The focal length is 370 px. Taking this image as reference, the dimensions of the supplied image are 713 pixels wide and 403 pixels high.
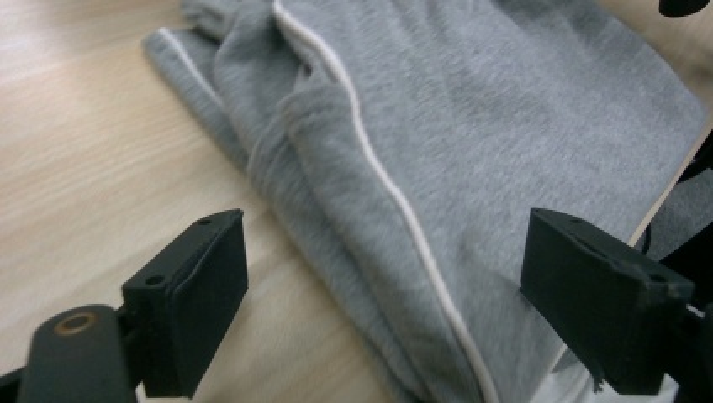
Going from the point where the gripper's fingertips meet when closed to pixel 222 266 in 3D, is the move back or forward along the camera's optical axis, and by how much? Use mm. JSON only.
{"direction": "back", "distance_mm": 35}

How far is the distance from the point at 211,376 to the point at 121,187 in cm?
6.7

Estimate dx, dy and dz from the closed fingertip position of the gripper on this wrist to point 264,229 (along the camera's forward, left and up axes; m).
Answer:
(0.007, 0.040, -0.002)

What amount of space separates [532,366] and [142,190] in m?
0.13

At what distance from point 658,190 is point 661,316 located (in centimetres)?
13.5

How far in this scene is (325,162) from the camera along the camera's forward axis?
9.9 centimetres

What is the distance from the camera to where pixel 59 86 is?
130 mm

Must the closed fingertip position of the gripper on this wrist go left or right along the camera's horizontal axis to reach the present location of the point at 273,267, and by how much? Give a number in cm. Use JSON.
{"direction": "left", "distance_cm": 3.6}

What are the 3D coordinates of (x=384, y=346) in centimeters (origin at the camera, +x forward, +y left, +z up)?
(9.4, -0.7, -3.7)

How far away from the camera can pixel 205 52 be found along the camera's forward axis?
0.468 feet

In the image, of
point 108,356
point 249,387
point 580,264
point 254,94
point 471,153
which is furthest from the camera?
point 471,153

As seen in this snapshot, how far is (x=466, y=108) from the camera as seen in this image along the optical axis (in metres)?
0.16

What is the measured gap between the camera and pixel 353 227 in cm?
9.7

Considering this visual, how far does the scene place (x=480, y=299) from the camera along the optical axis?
0.10 metres

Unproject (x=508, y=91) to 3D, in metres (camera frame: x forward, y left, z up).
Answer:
(0.165, -0.069, 0.050)

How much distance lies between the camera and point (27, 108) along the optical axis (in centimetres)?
12.3

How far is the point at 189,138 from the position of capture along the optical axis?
0.431 ft

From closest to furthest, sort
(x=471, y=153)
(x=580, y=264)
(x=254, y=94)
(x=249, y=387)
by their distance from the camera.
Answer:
1. (x=580, y=264)
2. (x=249, y=387)
3. (x=254, y=94)
4. (x=471, y=153)

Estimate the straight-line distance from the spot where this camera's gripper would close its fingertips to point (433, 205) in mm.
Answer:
19

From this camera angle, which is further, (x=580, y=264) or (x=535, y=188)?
(x=535, y=188)

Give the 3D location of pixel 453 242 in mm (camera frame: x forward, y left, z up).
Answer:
(117, -31, -13)

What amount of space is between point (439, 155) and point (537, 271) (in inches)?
2.25

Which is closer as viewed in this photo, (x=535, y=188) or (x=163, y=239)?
(x=163, y=239)

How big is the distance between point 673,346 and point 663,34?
0.950 feet

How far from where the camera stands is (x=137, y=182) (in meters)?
0.12

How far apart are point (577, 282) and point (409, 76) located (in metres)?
0.11

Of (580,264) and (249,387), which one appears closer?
(580,264)
